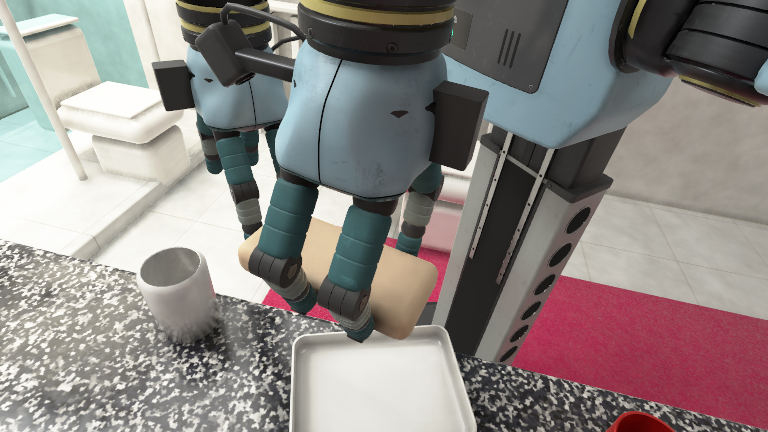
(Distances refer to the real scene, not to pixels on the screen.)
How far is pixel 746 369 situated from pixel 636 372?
436 millimetres

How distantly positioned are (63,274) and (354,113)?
56.2 centimetres

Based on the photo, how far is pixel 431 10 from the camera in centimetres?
13.3

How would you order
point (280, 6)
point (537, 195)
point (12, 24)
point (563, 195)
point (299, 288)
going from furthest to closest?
point (280, 6)
point (12, 24)
point (537, 195)
point (563, 195)
point (299, 288)

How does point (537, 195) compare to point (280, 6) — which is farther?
point (280, 6)

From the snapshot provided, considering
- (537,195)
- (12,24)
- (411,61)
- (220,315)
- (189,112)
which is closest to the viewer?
(411,61)

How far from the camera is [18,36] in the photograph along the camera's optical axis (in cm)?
145.2

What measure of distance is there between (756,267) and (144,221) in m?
2.91

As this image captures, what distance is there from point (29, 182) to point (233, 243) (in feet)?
3.30

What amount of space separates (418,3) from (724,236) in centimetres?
266.2

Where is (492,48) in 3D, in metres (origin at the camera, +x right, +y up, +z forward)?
(0.120, 0.185, 0.435)

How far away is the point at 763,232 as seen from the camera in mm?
2144

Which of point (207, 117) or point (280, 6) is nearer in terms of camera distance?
point (207, 117)

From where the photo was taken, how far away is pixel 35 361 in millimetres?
420

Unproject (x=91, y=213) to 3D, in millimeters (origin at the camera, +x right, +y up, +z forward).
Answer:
(-1251, 11, 1683)

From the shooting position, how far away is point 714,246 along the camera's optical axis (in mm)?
2011

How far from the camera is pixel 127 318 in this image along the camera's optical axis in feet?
1.54

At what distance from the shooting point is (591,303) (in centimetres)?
161.5

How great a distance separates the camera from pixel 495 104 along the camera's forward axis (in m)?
0.46

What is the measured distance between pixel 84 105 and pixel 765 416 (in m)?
2.83

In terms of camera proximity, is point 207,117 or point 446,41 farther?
point 207,117

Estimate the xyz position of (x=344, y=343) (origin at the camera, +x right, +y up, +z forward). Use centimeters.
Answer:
(-4.6, -15.0, 46.2)

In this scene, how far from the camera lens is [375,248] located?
16.3 centimetres
